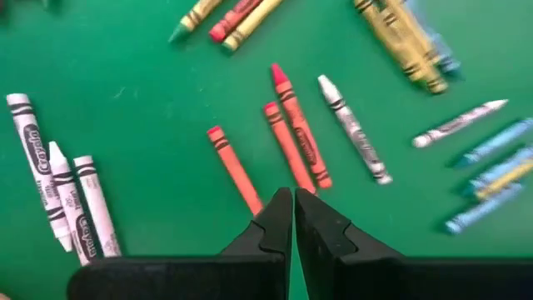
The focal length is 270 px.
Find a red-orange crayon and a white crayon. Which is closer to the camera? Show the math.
Red-orange crayon: pixel (284, 87), depth ≈ 18.1 cm
White crayon: pixel (19, 104), depth ≈ 14.7 cm
Compare the depths: 14.7 < 18.1
Closer: white crayon
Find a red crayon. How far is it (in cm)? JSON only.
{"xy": [225, 24], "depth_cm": 17.0}
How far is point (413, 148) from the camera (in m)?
0.213
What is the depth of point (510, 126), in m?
0.236
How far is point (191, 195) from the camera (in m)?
0.174
